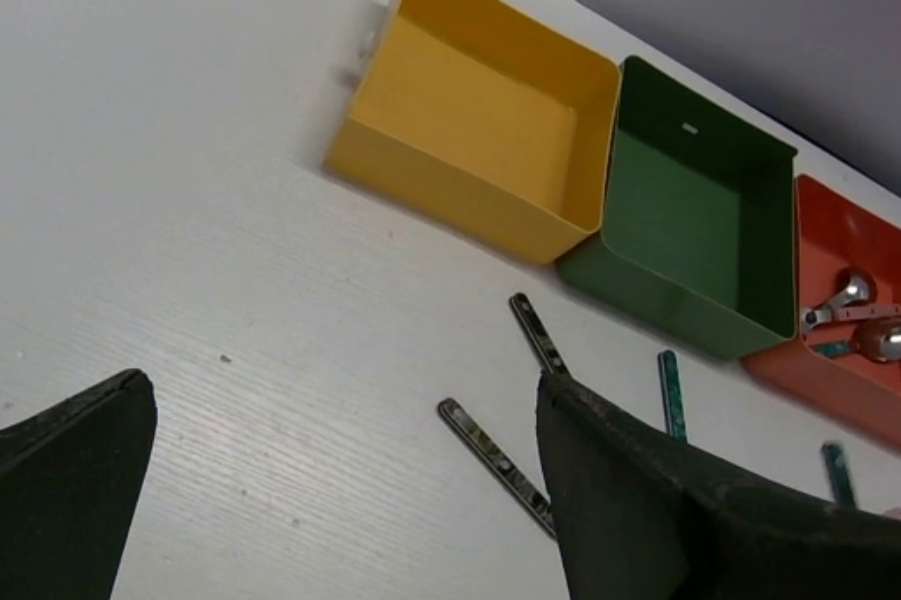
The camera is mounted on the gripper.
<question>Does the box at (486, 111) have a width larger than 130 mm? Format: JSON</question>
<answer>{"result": true}</answer>
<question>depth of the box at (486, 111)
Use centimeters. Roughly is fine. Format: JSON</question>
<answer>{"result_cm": 58}</answer>
